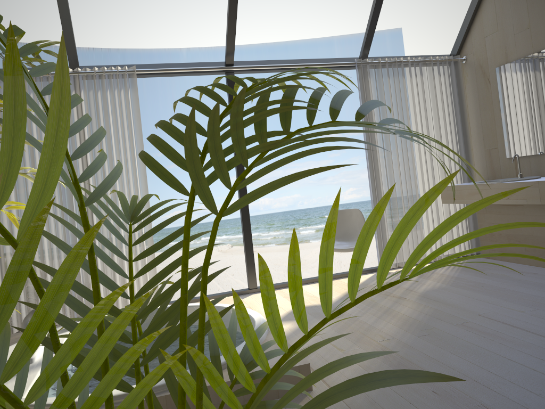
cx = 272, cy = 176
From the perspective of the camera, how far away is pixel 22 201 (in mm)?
3757

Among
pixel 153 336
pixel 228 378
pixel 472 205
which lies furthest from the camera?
pixel 228 378

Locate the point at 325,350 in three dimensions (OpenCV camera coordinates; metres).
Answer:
(0.30, 0.98, 2.66)

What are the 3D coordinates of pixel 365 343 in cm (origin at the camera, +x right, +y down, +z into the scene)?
(53, 95, 269)

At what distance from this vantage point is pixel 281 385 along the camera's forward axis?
0.78 meters

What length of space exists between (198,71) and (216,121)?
3.77 m

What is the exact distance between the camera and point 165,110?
14.3 meters

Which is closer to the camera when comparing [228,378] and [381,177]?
[228,378]

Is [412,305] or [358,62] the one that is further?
[358,62]

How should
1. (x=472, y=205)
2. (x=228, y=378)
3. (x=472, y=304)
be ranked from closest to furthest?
(x=472, y=205)
(x=228, y=378)
(x=472, y=304)

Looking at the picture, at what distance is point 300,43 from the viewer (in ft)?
49.3

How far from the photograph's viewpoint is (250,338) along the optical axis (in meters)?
0.54

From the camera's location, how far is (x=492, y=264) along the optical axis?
441 cm

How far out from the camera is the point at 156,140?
711 mm

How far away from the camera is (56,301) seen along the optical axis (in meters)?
0.38

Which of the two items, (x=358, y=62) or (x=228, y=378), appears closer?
(x=228, y=378)

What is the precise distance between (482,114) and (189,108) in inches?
430

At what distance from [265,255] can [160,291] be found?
1408cm

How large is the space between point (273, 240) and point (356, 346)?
1219 centimetres

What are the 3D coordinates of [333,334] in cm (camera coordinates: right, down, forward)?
(38, 98, 291)

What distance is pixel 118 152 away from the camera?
396 centimetres

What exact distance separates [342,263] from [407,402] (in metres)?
13.2

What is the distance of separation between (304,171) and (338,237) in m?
3.83
